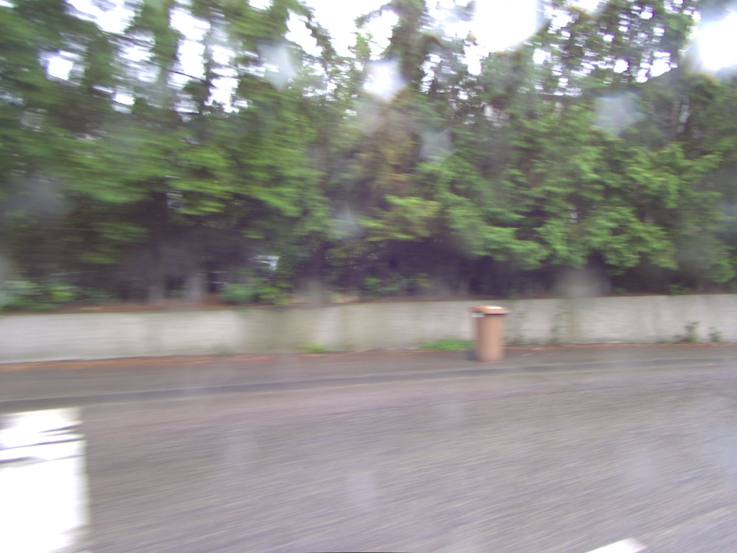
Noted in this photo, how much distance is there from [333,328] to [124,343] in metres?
3.43

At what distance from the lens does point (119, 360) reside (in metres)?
6.76

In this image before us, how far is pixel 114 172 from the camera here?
6.10 metres

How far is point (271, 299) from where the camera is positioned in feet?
26.5

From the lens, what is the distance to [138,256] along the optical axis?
719 centimetres

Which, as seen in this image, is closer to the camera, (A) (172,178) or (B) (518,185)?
(A) (172,178)

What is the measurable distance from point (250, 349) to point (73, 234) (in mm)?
3146

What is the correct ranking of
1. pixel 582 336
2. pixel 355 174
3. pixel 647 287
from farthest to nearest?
pixel 647 287
pixel 582 336
pixel 355 174

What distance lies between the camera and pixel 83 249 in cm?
718

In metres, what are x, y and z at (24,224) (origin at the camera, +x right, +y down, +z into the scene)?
(-5.15, -0.75, 6.72)

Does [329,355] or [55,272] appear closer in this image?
[55,272]

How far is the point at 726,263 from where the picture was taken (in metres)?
12.4

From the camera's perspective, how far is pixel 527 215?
31.7 feet

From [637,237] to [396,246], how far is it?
217 inches

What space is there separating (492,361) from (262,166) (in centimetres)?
492

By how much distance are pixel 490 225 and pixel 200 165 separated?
19.4 feet

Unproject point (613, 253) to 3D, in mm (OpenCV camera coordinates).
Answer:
(5321, -473, 9915)

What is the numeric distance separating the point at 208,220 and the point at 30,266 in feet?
8.49

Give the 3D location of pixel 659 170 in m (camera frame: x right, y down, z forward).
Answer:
(6.70, -2.34, 10.56)

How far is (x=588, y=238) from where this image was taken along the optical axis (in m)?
8.94

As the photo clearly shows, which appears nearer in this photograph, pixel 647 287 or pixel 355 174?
pixel 355 174

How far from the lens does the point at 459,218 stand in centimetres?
821

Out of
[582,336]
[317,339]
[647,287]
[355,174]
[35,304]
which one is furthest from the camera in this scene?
[647,287]
